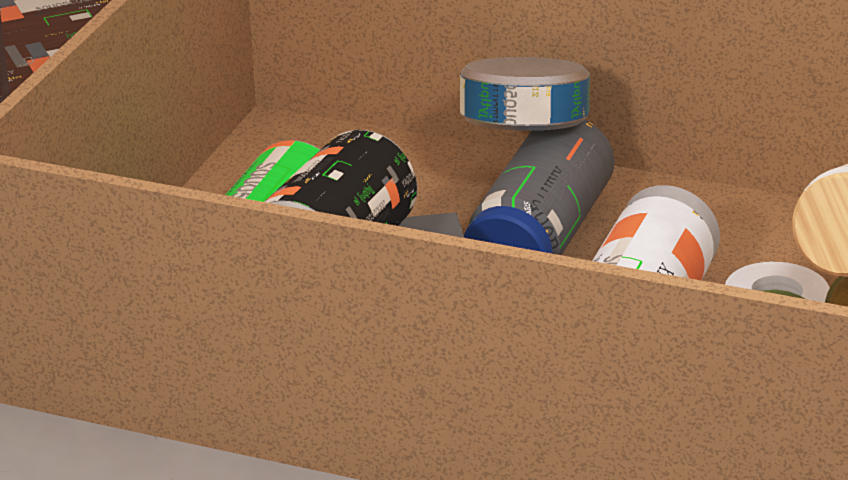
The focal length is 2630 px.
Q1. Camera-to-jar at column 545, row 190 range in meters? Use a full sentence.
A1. The distance from the camera to the jar at column 545, row 190 is 1.67 meters.

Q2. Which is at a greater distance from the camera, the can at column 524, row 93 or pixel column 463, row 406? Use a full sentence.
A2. Depth comparison of the can at column 524, row 93 and pixel column 463, row 406: the farther is the can at column 524, row 93.

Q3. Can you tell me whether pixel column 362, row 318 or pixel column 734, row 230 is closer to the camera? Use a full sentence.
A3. Between pixel column 362, row 318 and pixel column 734, row 230, the one more in the foreground is pixel column 362, row 318.

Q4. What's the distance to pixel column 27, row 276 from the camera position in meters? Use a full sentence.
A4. From the lens, pixel column 27, row 276 is about 1.53 meters away.

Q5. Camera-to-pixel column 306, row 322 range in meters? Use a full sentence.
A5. The image puts pixel column 306, row 322 at a depth of 1.47 meters.

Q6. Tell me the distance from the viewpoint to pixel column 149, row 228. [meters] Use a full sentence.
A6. Pixel column 149, row 228 sits 1.48 meters from the camera.

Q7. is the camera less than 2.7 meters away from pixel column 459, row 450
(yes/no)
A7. Yes

